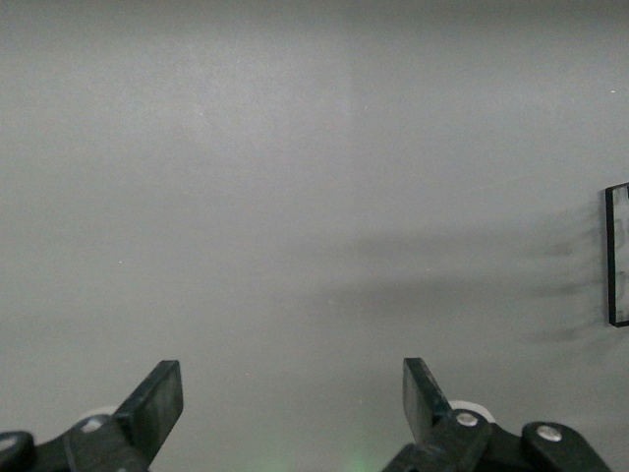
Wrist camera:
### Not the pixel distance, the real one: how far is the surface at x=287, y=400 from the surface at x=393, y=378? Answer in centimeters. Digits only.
17.7

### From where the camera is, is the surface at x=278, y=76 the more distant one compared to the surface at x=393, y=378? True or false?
false

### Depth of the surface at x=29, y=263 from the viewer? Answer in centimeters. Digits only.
56.6

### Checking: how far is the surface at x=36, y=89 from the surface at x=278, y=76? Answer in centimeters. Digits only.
33.0

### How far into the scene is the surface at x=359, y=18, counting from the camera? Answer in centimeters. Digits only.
50.3

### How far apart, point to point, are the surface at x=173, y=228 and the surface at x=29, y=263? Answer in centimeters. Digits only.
22.5

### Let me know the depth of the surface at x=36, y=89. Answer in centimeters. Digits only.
51.5

